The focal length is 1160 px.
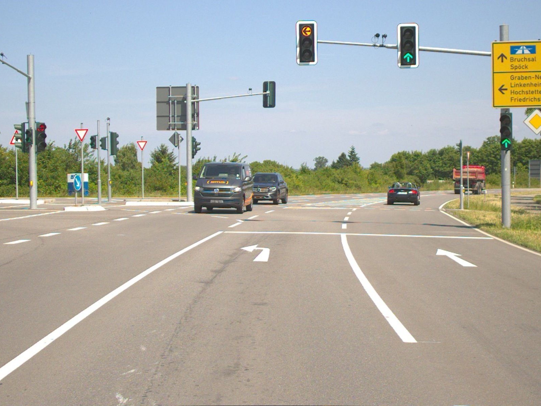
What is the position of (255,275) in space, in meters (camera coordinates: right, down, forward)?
(-0.22, 1.09, 17.51)

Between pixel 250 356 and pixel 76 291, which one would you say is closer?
pixel 250 356

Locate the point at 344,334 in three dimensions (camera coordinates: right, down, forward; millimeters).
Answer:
(711, 1257, 11144)

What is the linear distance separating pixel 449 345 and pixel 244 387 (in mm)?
2917

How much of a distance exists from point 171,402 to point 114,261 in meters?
12.5

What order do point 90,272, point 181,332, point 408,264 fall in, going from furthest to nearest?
point 408,264
point 90,272
point 181,332

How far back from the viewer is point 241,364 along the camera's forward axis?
9422 millimetres

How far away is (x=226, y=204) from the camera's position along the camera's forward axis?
1735 inches

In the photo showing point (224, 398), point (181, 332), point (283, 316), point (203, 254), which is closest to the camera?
point (224, 398)

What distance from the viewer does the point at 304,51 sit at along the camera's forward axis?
3570 cm

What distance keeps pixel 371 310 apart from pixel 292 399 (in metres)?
5.49

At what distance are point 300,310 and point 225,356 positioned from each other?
337 centimetres

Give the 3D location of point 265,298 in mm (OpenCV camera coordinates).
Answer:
(-56, 1175, 14362)

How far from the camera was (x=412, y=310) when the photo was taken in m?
13.3

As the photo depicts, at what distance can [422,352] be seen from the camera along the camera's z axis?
10134 mm

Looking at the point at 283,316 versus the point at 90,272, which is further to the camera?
the point at 90,272

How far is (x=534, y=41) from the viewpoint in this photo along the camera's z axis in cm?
3494

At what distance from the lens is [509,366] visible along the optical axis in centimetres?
946

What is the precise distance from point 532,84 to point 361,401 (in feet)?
93.4

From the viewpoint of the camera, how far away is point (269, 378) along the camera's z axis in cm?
873

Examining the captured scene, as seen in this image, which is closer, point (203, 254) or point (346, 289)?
point (346, 289)

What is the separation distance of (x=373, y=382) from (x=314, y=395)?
0.67 meters

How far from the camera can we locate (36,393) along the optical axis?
810 cm
